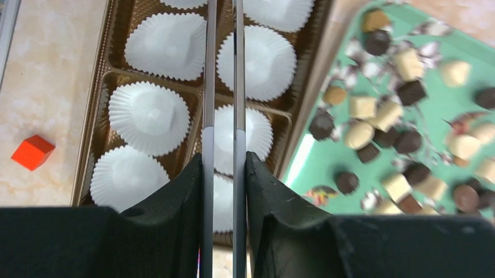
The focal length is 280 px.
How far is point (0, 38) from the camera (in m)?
0.284
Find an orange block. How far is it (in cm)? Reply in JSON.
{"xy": [32, 152], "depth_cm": 28.7}
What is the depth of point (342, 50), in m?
0.324
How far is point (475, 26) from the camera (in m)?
0.343
